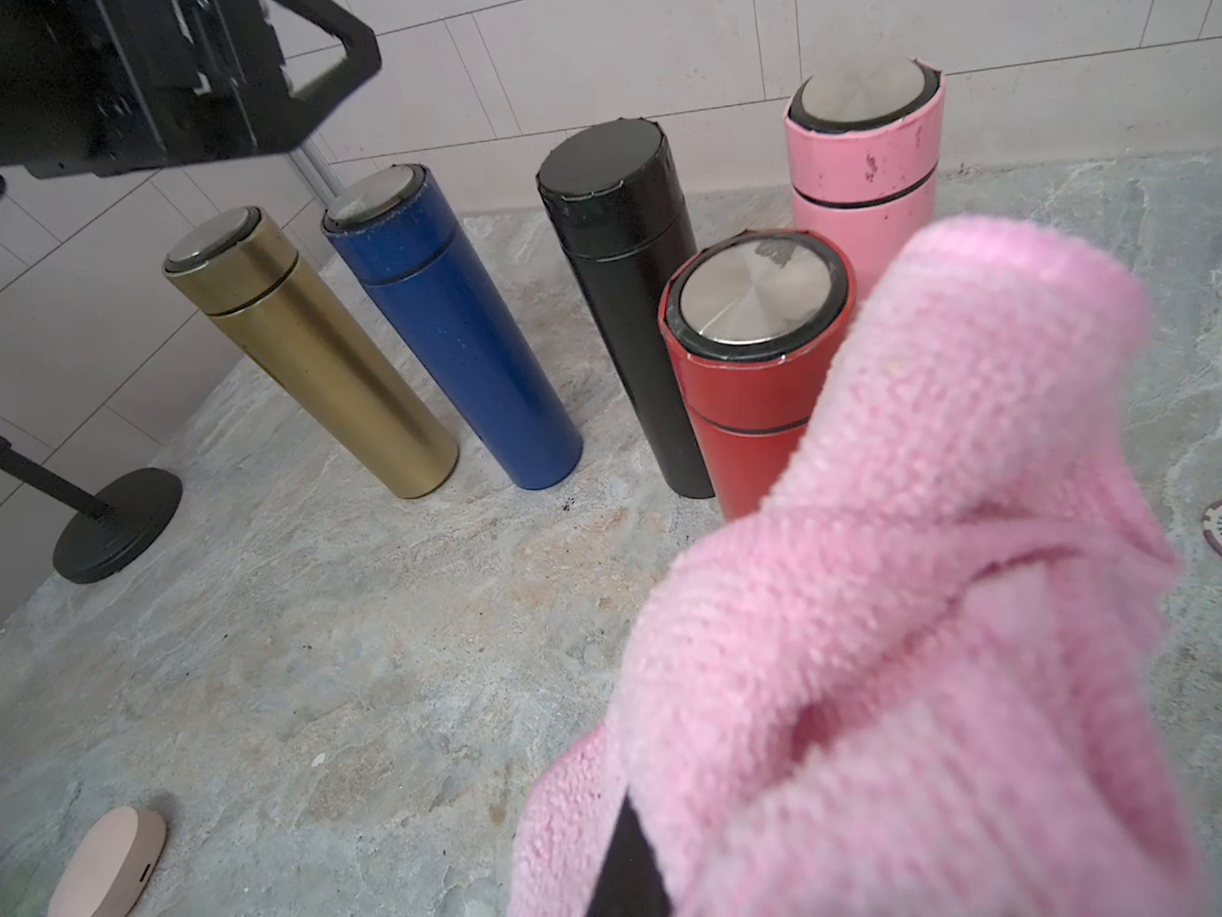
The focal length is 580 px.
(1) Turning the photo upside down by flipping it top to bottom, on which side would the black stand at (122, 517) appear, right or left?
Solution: left
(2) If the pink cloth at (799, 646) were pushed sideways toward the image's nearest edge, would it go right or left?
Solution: right
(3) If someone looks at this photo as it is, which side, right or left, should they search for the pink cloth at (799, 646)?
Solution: right
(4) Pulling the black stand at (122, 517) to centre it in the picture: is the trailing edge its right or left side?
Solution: left
